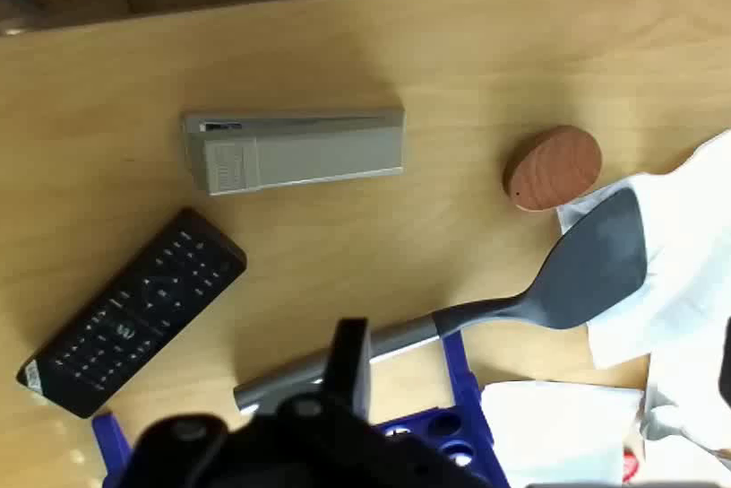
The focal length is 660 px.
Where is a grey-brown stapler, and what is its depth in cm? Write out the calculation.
Location: (299, 152)
Opposite edges: (293, 112), (294, 185)
Span in the image = √((294 - 293)² + (185 - 112)²) = 73 px
True span ≈ 4.6 cm
Depth = focal length · true span / span in the image = 660 · 4.6 / 73 = 41.6 cm
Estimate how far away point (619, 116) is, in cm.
47.5
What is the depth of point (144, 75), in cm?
39.8
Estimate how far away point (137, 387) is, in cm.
48.1
